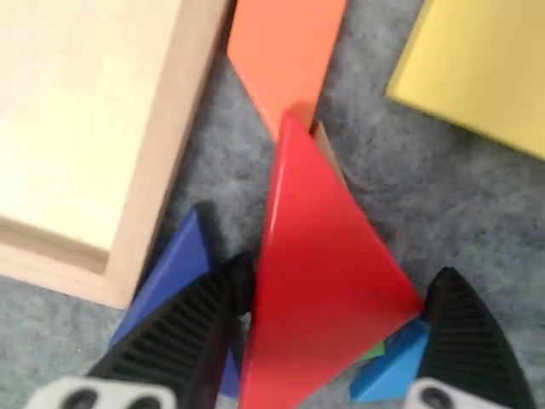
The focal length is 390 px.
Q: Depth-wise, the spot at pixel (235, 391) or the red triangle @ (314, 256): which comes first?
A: red triangle @ (314, 256)
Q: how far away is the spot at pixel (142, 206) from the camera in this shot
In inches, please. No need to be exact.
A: 4
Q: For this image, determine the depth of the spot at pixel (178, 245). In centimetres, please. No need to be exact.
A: 12
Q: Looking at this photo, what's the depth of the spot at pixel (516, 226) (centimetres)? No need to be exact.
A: 12
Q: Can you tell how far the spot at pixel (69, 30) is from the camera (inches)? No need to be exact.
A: 4
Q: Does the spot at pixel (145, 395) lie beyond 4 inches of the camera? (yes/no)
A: No.
